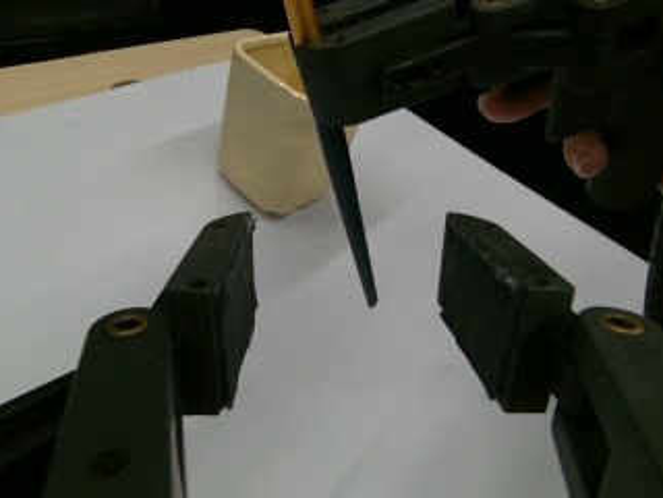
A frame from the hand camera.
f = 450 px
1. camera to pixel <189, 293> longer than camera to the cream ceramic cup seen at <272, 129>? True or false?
false
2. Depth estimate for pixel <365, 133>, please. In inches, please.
18.9 inches
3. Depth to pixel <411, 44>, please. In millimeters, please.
108 millimeters
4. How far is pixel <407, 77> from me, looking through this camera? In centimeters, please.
11.1 centimeters
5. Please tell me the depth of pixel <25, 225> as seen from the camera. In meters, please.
0.287 meters
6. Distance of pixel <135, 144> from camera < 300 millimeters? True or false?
false
